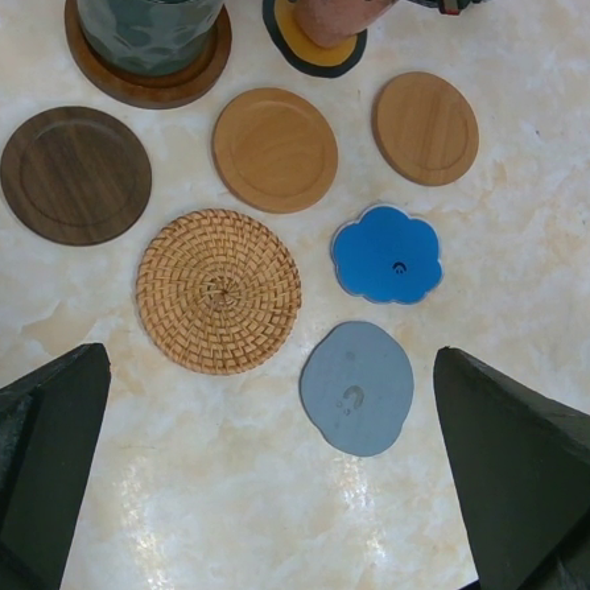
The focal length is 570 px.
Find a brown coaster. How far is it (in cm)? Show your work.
Pixel: (77, 170)
Endpoints: (0, 176), (151, 176)
Span in the image = 151 - 0 = 151 px
Real span ~ 8.9 cm
Depth = focal length * real span / span in the image = 570 * 8.9 / 151 = 33.6 cm
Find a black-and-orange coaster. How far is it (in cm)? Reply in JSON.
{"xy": [325, 64], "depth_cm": 42.0}
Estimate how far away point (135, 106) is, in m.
0.374
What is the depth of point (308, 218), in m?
0.400
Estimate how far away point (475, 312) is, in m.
0.427
